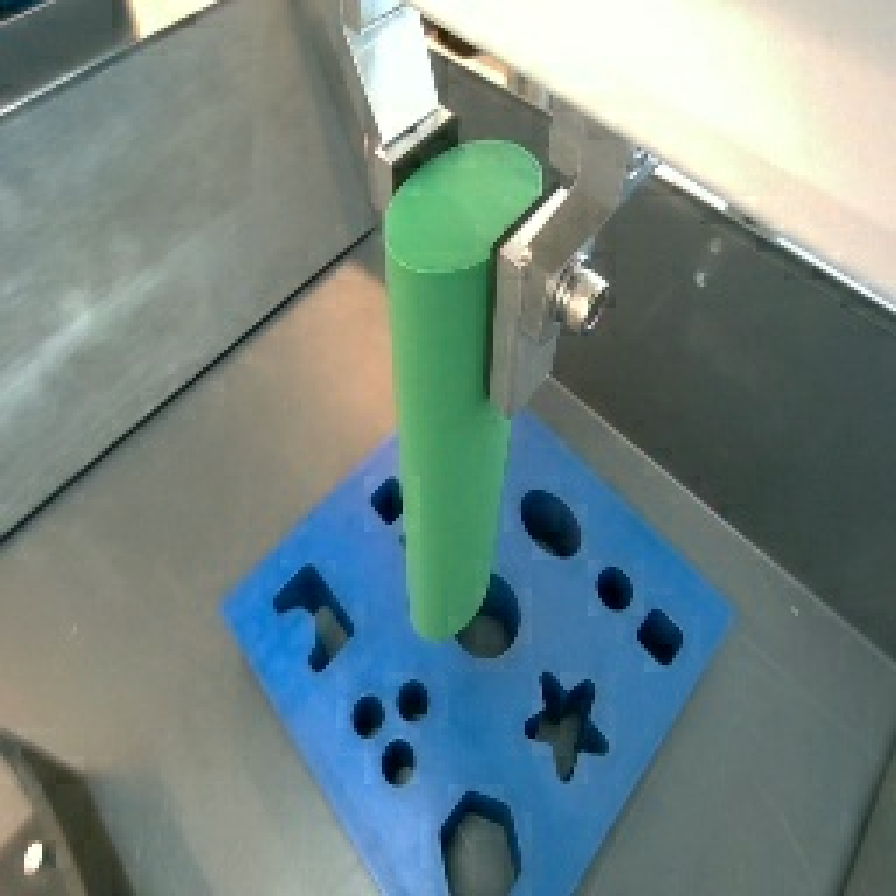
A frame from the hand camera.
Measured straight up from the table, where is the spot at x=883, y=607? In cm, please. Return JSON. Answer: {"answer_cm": 2.3}
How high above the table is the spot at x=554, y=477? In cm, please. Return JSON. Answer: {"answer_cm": 4.9}
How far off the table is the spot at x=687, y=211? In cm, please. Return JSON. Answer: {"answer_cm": 13.9}
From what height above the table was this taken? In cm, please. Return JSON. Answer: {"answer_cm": 36.9}
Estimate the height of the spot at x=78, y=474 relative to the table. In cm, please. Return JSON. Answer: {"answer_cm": 0.0}
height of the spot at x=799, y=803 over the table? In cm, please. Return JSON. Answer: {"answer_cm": 0.0}
